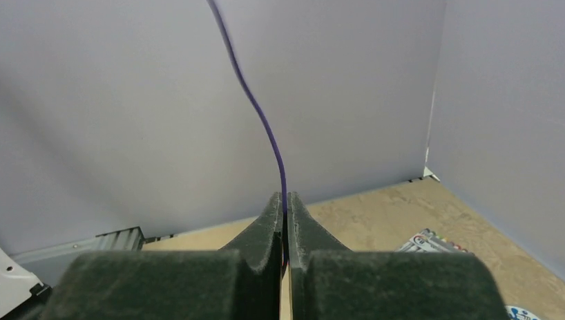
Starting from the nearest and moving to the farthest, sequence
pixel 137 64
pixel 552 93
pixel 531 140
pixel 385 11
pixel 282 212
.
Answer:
pixel 282 212, pixel 552 93, pixel 531 140, pixel 137 64, pixel 385 11

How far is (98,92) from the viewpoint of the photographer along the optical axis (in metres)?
0.553

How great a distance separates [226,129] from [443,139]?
0.499m

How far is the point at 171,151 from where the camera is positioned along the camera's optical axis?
2.076 feet

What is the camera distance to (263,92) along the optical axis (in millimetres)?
615

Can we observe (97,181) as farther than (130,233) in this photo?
No

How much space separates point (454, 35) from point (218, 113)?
503 mm

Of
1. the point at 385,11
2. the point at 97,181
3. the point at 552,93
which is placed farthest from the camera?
the point at 97,181

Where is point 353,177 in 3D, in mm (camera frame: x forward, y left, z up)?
(756, -179, -44)

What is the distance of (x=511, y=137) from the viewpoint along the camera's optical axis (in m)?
0.512

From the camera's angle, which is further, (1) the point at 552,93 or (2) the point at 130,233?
(2) the point at 130,233

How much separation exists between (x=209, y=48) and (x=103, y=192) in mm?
381

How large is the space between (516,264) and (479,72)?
34.8cm

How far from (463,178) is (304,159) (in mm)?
356

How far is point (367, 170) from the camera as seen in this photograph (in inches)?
29.76

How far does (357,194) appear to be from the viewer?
2.371ft

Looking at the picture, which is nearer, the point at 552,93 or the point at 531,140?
the point at 552,93

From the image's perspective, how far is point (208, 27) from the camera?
542 mm

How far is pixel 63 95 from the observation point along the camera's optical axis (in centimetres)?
54.4

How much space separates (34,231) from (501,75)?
38.65 inches

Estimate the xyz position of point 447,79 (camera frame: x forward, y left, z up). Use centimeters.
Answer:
(64.2, -35.8, 17.3)

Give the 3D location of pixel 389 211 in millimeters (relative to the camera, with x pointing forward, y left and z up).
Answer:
(650, -235, -112)

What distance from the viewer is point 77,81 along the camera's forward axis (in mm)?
538
